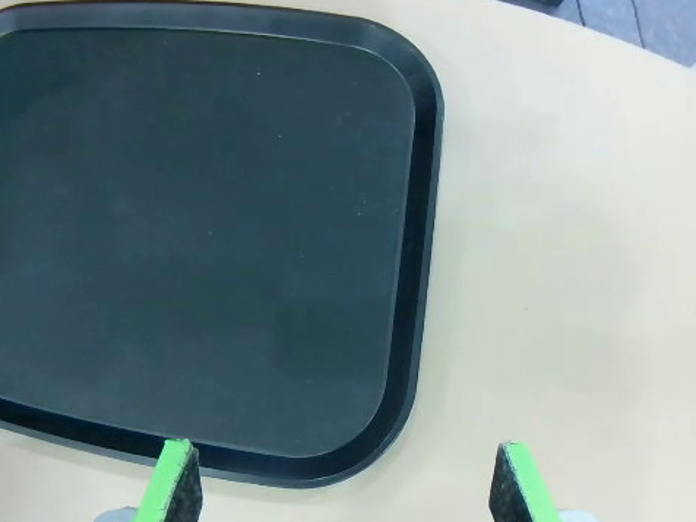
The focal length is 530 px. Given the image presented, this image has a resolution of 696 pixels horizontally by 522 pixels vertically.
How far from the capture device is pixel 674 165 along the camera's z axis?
0.315 meters

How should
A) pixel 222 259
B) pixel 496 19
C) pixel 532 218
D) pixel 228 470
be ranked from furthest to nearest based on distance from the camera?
pixel 496 19
pixel 532 218
pixel 222 259
pixel 228 470

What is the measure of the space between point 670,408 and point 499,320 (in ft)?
0.442

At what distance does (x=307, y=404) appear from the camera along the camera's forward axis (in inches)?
10.35

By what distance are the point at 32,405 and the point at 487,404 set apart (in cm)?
25.4

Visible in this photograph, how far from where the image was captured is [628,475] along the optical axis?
273mm

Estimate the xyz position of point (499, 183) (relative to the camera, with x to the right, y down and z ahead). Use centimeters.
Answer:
(8.9, -4.6, 30.0)

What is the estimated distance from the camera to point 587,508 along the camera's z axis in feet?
0.877

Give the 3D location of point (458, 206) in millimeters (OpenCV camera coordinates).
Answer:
(63, -31, 295)

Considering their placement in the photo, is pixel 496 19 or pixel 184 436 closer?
pixel 184 436

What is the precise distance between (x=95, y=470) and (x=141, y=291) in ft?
0.336

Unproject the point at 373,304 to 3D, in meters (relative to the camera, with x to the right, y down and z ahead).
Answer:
(0.013, 0.023, 0.276)

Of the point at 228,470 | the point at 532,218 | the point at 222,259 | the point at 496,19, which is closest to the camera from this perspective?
the point at 228,470

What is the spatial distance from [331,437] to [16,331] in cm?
18.7

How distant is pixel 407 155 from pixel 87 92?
19.9 cm

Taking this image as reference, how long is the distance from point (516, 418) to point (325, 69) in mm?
230

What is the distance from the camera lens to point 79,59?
0.292 meters

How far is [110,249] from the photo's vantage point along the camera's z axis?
27.0 centimetres

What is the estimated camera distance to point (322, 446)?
259 mm

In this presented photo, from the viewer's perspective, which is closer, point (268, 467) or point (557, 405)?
point (268, 467)

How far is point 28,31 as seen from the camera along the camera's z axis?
293 mm

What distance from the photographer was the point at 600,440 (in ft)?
0.904

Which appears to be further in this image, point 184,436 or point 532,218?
point 532,218
